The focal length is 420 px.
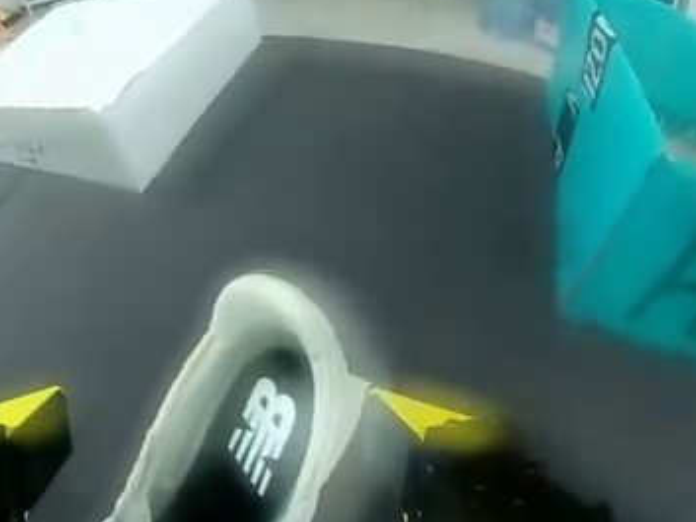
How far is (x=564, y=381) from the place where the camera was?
25.7cm

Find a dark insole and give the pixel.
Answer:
[255, 456]

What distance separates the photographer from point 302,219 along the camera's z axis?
332mm

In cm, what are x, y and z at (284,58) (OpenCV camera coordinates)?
(-6.6, -25.0, 46.9)

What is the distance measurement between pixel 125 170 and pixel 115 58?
0.28m

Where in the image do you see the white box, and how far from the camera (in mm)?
[105, 65], 471 mm

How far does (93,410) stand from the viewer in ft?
0.80

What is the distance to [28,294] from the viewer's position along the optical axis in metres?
0.29

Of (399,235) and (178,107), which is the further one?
(178,107)

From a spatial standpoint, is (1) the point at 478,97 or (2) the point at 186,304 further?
(1) the point at 478,97

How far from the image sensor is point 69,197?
1.168ft

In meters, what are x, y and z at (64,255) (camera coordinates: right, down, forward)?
(-0.256, -0.004, 0.317)

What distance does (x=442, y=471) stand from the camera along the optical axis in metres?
0.07

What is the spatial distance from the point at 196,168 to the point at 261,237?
0.11m

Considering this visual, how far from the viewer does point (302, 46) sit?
0.48 metres

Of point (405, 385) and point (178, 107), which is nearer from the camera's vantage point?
point (405, 385)

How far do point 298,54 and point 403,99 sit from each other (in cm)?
15.7

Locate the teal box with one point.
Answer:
(681, 261)

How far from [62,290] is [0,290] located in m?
0.08

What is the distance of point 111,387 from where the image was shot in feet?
0.83
